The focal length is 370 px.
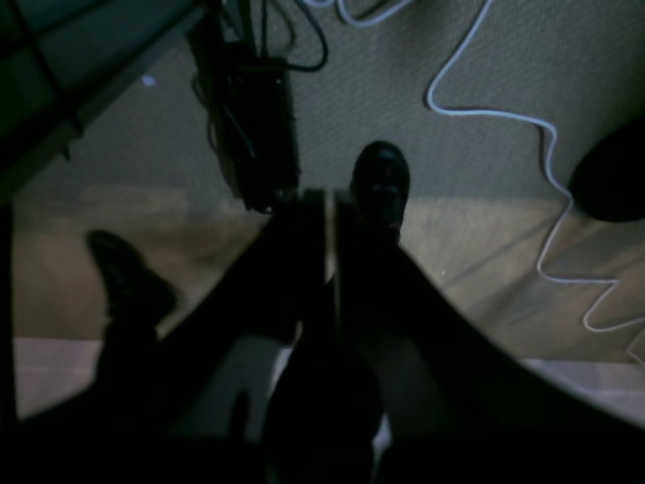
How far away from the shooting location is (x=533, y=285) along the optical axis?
68.3cm

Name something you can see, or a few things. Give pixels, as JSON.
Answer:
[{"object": "white cord", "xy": [568, 197]}]

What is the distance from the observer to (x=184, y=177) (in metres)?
0.577

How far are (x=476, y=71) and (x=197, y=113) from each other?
1.194 feet

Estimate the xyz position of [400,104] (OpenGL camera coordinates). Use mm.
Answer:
(99, 175, -468)

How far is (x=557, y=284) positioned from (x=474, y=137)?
372mm

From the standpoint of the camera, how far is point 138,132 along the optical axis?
1.734 ft

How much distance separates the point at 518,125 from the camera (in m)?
0.483

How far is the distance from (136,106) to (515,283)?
68.9 cm

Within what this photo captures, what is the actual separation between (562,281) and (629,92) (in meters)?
0.351

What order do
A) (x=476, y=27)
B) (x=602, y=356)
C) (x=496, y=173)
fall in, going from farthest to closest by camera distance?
1. (x=602, y=356)
2. (x=496, y=173)
3. (x=476, y=27)

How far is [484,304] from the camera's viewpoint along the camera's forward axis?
0.721 m

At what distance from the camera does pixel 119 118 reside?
516 mm

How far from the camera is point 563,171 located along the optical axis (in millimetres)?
529

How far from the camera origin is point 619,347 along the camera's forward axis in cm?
80.7

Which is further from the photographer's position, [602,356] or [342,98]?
[602,356]

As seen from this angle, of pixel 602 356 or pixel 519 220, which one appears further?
pixel 602 356

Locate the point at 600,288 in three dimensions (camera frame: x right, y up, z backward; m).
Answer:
(0.525, -0.088, -0.684)
